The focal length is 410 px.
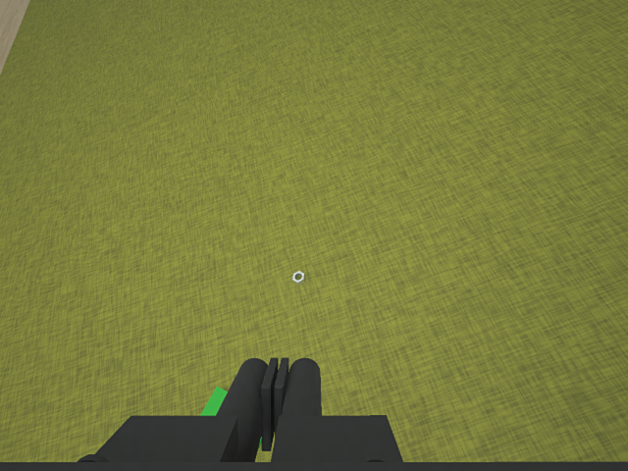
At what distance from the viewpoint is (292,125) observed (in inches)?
18.43

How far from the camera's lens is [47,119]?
2.053ft

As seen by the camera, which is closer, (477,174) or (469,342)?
(469,342)

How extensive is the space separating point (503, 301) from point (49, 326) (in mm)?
408

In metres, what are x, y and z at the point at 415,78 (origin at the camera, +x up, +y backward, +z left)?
(0.174, -0.457, -0.113)

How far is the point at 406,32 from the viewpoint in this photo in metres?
0.509

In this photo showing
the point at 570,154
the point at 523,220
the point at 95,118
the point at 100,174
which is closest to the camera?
the point at 523,220

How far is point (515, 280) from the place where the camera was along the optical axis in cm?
30.4

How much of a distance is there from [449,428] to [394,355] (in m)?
0.057

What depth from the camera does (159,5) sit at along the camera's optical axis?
754 millimetres

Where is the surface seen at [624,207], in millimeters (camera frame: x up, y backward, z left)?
(21, -313, -237)

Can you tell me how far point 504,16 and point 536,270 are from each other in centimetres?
33.5

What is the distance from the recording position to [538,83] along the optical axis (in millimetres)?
406

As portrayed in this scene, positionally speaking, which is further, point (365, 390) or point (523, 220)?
point (523, 220)

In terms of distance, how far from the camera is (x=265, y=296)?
1.155 ft

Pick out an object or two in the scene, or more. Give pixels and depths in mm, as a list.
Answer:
- nut (297, 275): 353 mm

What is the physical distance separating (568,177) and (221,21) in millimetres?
561

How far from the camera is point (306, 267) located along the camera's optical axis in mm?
358
